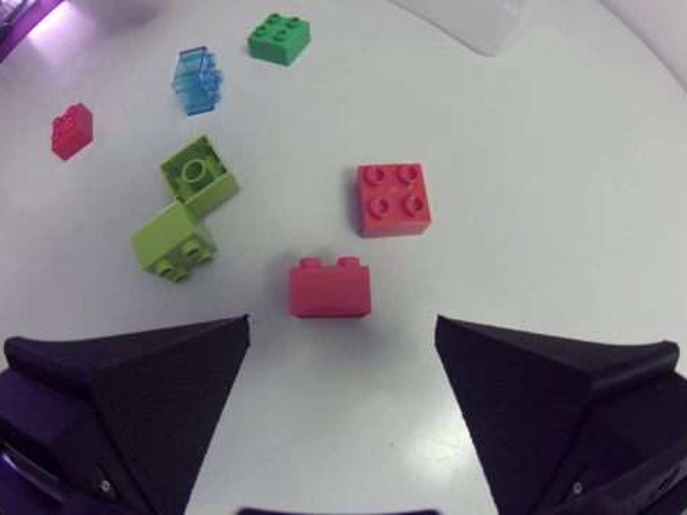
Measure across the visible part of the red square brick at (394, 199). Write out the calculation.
Real size ≈ 3.4 cm
Endpoints: (356, 202), (427, 198)
Size in pixels = √((427 - 356)² + (202 - 198)²) = 71 px
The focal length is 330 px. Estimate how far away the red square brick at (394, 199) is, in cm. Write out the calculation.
Distance = focal length × real size / size in pixels = 330 × 3.4 / 71 = 15.8 cm
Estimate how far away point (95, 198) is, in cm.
16.8
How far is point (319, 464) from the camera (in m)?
0.133
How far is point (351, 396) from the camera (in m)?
0.143
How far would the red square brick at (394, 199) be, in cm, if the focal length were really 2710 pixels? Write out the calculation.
Distance = focal length × real size / size in pixels = 2710 × 3.4 / 71 = 129.8 cm
